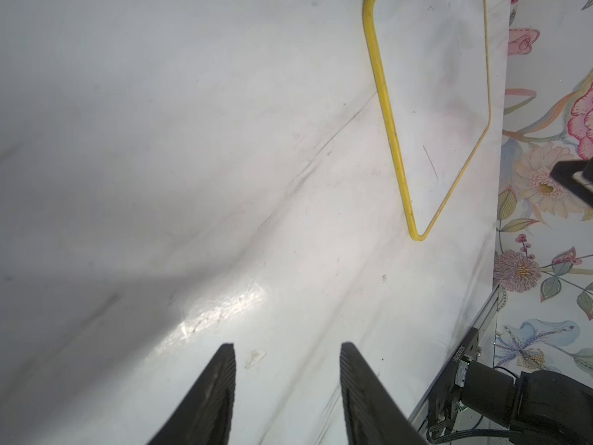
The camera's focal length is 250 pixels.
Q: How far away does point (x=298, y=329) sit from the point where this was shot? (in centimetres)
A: About 15.6 centimetres.
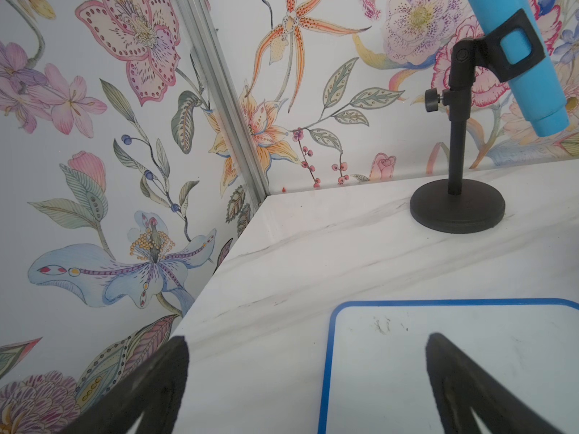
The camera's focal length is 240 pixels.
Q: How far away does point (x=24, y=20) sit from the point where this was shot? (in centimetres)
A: About 24.1 centimetres.
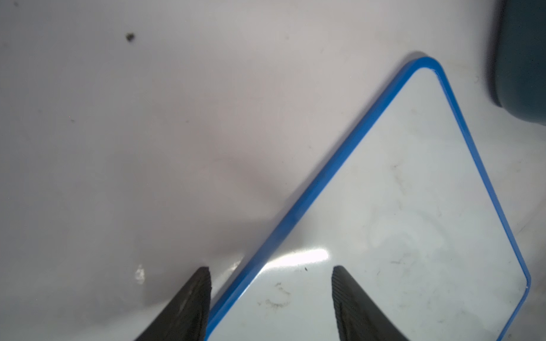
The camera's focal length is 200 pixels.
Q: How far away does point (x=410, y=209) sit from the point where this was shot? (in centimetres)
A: About 13.6 centimetres.
